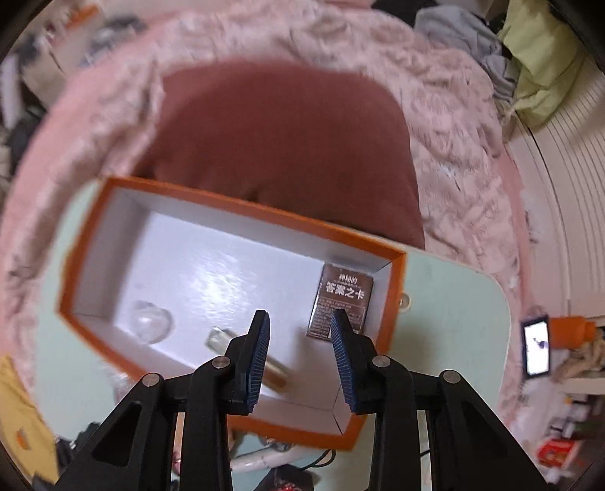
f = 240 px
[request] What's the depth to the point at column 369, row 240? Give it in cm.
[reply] approximately 15 cm
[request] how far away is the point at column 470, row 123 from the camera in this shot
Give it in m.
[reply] approximately 0.40 m
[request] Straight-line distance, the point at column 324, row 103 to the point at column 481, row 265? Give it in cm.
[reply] approximately 36 cm
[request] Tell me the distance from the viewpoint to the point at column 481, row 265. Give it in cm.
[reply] approximately 32 cm
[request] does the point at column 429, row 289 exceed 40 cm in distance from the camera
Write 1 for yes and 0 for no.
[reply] 0
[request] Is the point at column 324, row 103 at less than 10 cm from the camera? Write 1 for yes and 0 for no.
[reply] 0
